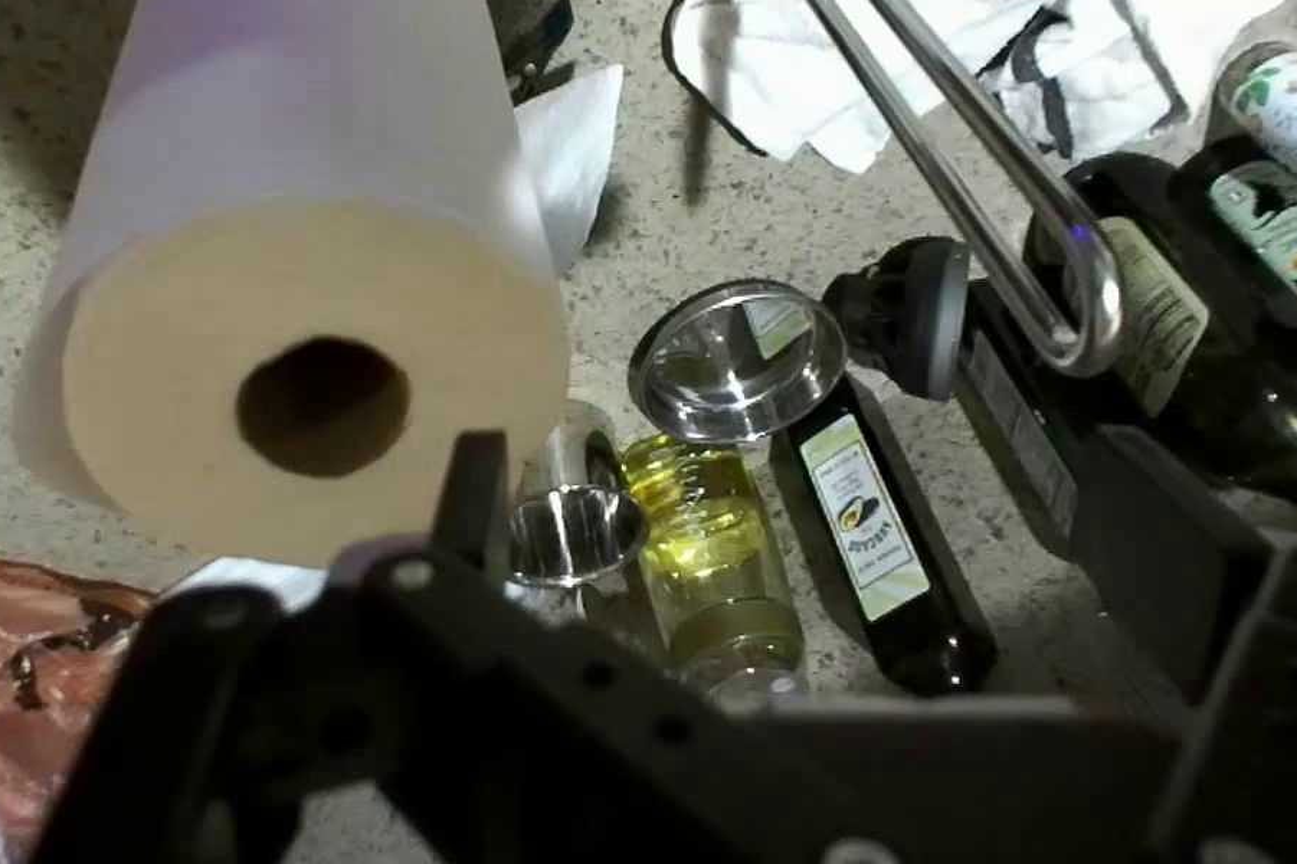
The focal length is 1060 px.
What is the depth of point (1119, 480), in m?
0.15
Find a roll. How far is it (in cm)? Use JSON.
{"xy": [304, 307], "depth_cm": 23.2}
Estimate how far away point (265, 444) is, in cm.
26.1
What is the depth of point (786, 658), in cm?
63.3
